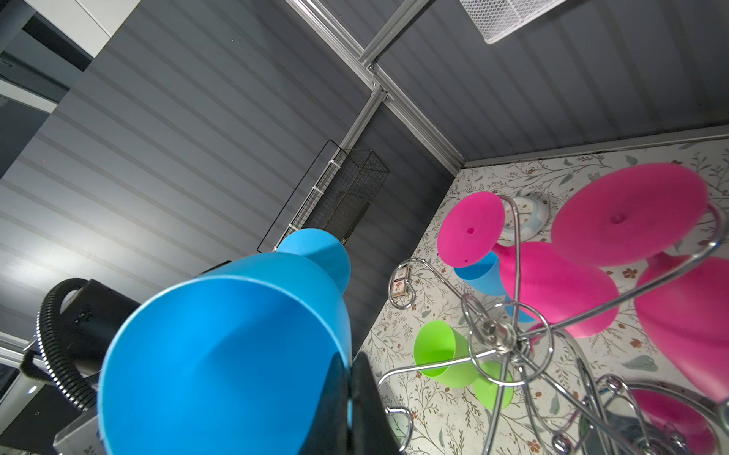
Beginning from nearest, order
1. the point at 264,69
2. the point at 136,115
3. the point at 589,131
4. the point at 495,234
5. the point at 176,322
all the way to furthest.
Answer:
the point at 176,322, the point at 495,234, the point at 589,131, the point at 136,115, the point at 264,69

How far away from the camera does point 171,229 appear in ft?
2.118

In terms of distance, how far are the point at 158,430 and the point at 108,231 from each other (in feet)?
2.333

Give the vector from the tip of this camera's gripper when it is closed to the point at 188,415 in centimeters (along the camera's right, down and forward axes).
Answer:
(-6.7, 2.6, 1.2)

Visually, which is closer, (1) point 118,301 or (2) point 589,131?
(1) point 118,301

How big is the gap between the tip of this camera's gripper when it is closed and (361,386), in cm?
2.0

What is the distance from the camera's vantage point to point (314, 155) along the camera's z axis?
0.759m

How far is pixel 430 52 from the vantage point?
61.9 centimetres

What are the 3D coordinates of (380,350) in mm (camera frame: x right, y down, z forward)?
(84, 348, 737)

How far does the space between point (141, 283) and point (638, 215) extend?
2.811 feet

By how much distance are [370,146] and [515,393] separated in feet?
2.198

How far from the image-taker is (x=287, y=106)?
719 mm

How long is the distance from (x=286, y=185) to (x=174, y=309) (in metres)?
0.657

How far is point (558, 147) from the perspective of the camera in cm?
64.2

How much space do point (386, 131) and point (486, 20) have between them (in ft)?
1.564

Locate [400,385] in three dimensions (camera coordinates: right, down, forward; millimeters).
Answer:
(119, 373, 619)

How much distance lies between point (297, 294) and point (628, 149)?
0.708 meters

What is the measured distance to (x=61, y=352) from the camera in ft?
0.542

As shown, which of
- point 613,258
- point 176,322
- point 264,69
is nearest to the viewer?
point 176,322

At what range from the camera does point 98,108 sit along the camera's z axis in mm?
571

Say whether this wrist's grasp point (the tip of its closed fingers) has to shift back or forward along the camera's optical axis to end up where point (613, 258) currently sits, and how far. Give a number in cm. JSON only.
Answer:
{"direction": "forward", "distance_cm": 5.8}

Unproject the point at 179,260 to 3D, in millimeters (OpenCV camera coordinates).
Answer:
(-443, 94, 659)

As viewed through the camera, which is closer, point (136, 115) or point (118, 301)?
point (118, 301)

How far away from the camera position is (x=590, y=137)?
0.570 meters

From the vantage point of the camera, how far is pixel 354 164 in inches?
31.08

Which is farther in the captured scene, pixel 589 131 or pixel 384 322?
pixel 384 322

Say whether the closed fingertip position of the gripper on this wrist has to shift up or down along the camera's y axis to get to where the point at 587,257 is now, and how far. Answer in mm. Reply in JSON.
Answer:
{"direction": "up", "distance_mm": 29}
